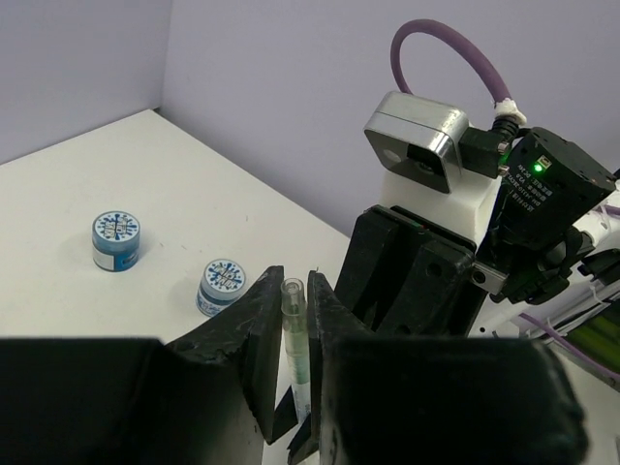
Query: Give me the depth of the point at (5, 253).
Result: 536 mm
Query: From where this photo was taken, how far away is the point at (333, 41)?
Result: 672 mm
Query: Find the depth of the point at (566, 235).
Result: 267 mm
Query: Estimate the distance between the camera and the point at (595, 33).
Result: 519 mm
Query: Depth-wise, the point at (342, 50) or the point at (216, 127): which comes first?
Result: the point at (342, 50)
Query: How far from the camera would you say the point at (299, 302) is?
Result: 131 mm
